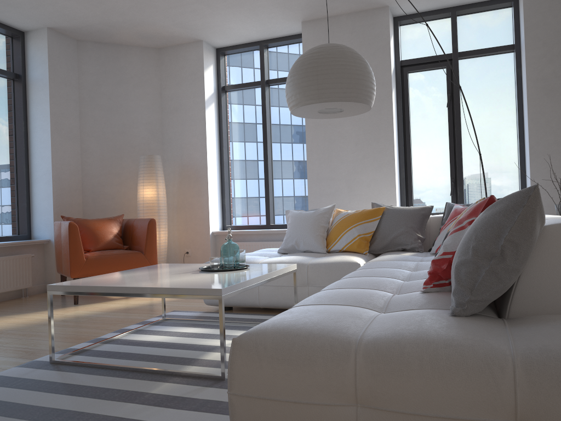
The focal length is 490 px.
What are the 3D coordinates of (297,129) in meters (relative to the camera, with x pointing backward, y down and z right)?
(-6.14, -1.03, 0.22)

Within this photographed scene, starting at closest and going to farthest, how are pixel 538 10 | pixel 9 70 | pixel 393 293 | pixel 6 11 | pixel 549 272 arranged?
pixel 549 272, pixel 393 293, pixel 538 10, pixel 6 11, pixel 9 70

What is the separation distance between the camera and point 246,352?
1506mm

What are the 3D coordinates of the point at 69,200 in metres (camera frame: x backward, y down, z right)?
(-5.71, -0.12, -2.48)

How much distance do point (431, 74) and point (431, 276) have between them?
4.10 meters

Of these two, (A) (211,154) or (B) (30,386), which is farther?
(A) (211,154)

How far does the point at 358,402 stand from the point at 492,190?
454cm

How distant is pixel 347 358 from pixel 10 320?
3.57m

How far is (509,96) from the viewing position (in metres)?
5.27

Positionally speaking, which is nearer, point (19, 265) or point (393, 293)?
point (393, 293)

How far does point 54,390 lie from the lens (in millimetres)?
2248

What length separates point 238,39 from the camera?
612 cm

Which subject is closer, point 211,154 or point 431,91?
point 431,91

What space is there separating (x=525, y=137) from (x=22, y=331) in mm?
4942

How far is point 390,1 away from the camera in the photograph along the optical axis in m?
5.16

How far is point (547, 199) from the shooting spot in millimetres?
4739

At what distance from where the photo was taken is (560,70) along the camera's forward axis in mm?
4689

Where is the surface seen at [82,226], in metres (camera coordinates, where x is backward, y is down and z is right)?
(-5.04, 0.17, -2.06)

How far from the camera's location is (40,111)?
554 centimetres

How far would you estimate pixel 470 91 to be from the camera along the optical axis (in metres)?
5.41

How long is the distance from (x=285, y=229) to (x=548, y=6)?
3.56 metres

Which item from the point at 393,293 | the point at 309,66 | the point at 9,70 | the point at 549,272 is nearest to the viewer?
the point at 549,272

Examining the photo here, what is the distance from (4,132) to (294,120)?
11.0 ft
